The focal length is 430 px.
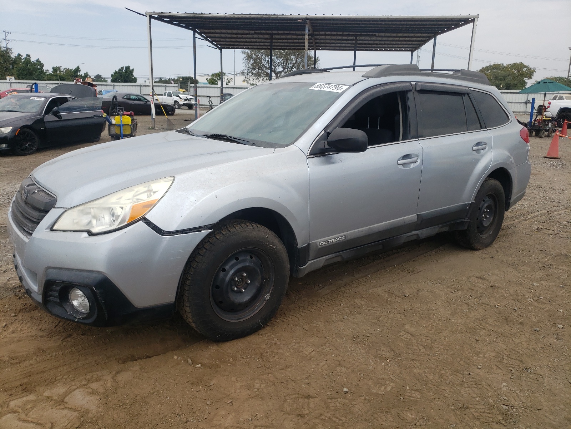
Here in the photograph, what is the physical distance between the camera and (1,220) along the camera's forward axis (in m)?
5.23

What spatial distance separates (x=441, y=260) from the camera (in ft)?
14.3

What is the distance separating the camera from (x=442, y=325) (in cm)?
309

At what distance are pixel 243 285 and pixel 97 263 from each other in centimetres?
90

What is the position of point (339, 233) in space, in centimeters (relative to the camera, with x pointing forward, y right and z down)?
(318, 40, 14)

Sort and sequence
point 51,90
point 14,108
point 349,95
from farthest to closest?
point 51,90
point 14,108
point 349,95

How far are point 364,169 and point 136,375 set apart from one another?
6.69 ft

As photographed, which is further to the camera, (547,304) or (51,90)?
(51,90)

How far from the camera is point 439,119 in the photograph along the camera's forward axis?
153 inches

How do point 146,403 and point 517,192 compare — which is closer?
point 146,403

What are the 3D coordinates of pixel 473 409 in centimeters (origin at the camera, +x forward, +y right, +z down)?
(226, 98, 102)

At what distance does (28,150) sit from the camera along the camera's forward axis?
1046 cm

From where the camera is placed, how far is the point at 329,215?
3062 millimetres

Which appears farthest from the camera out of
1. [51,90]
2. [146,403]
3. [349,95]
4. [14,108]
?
[51,90]

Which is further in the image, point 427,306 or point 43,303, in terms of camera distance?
point 427,306

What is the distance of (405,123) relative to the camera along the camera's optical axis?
3.63 m

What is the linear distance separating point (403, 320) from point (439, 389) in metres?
0.76

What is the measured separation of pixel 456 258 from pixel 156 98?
94.9 ft

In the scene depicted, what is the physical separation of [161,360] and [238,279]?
66 cm

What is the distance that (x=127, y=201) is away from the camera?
233 cm

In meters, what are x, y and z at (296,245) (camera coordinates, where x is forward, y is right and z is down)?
(2.95, 0.07, 0.21)

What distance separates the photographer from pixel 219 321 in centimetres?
264

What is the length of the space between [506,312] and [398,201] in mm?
1183
